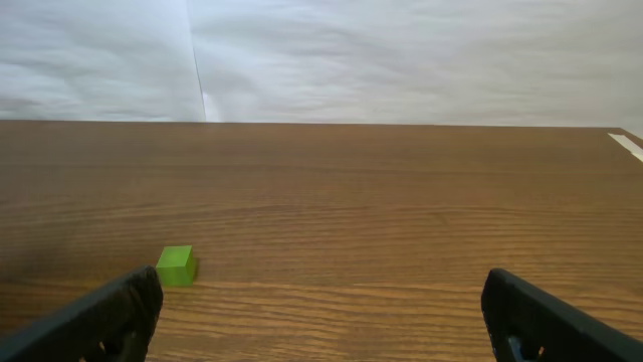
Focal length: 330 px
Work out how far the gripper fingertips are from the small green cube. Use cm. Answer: 24.1 centimeters
